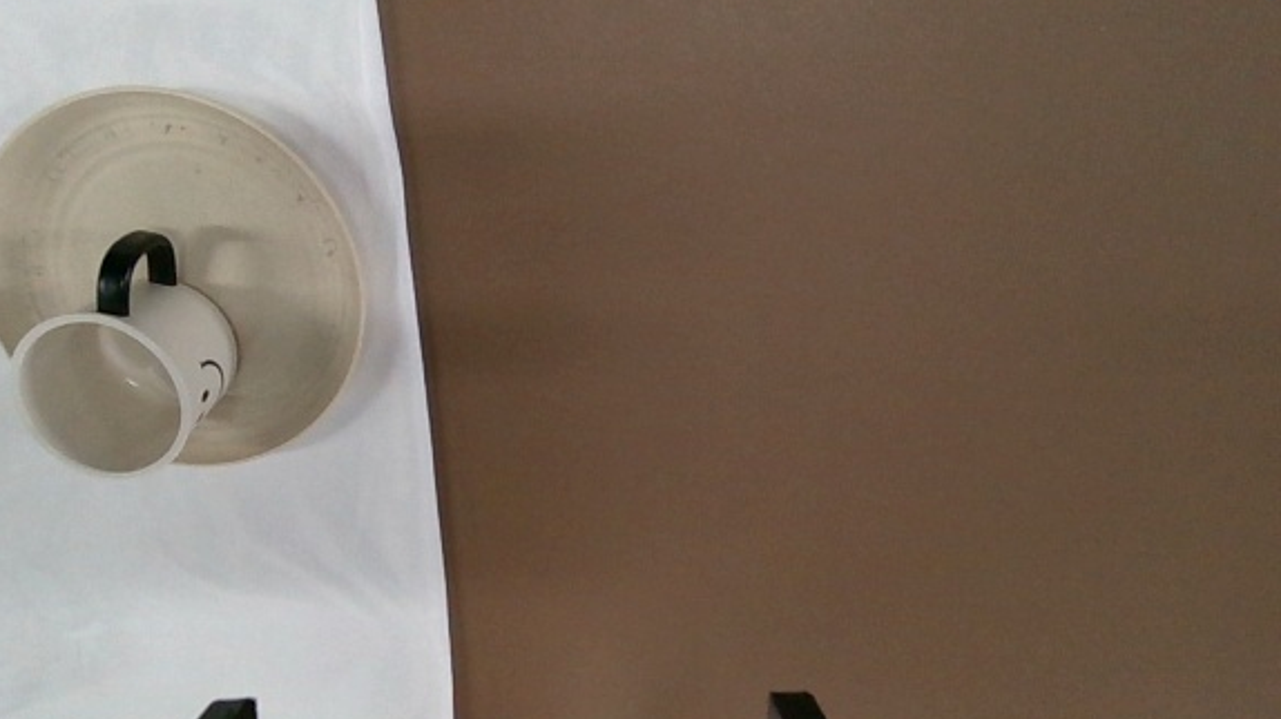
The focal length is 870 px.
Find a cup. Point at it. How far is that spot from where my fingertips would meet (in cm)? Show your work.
Where the fingertips would meet: at (515, 711), depth ~ 16.4 cm
Cup: at (117, 382), depth ~ 54.1 cm
Ahead = object depth - fingertip depth = 54.1 - 16.4 = 37.7 cm
Right of the fingertips ~ -27.6 cm
Down from the fingertips ~ -6.8 cm
Distance = sqrt(ahead**2 + right**2 + down**2) = sqrt(37.7**2 + (-27.6)**2 + (-6.8)**2) = 47.2 cm
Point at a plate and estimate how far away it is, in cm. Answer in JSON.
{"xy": [108, 164], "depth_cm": 49.5}
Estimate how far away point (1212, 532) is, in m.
0.57
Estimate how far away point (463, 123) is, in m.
0.49
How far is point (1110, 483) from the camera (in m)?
0.56
